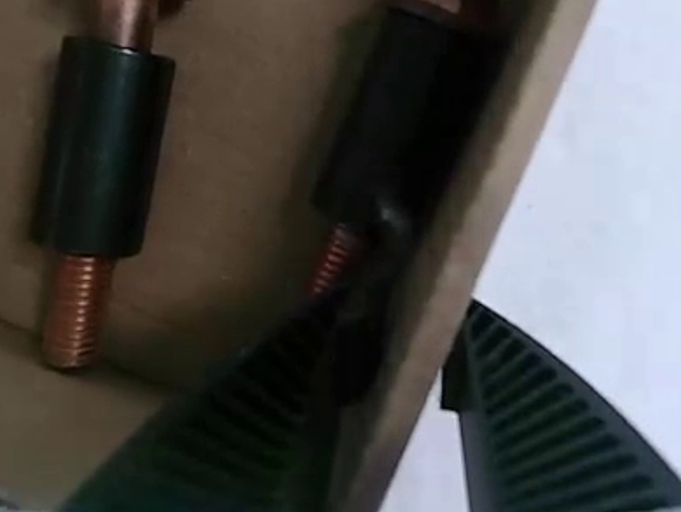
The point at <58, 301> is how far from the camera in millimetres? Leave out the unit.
151
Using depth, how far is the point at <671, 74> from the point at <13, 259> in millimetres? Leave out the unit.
132
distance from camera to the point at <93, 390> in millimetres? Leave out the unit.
149
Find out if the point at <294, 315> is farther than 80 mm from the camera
yes
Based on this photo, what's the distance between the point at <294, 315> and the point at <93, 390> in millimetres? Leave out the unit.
46
